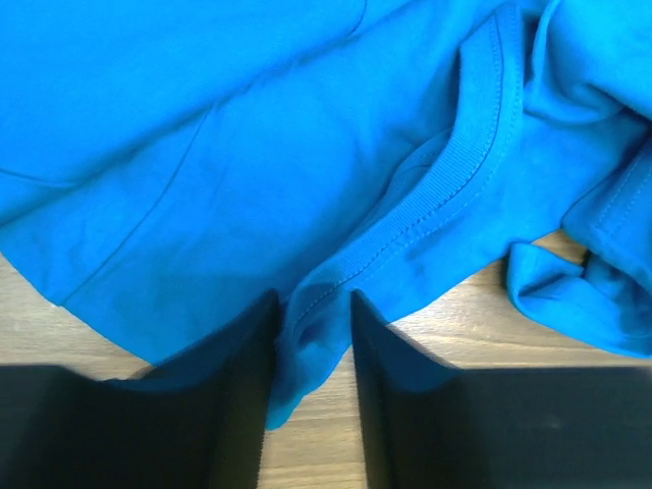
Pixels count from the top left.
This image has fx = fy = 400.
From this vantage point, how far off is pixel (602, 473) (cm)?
about 2.9 centimetres
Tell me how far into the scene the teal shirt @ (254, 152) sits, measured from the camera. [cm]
about 14.2 centimetres
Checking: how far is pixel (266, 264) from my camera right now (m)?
about 0.153 metres
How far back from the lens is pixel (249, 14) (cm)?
about 12.8 centimetres
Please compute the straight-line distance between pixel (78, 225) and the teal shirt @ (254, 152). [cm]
about 6.4 centimetres
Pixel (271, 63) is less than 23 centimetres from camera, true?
yes
